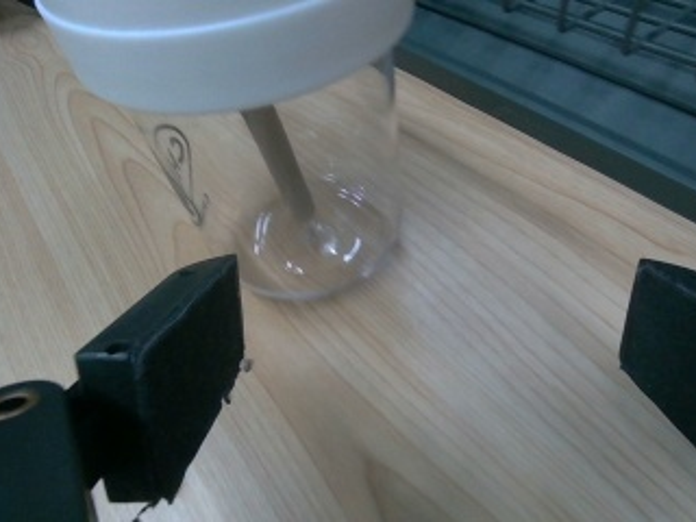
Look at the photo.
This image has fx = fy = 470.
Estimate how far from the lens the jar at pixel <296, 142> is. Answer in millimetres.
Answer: It's 114 mm away.
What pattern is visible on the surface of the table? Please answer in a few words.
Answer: Light wood grain
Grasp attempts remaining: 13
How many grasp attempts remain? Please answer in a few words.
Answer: 13 grasp attempts
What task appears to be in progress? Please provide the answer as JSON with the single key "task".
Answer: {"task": "positioning the gripper near a clear container with a white lid, possibly to grasp it"}
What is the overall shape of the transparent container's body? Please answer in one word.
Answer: Cylindrical
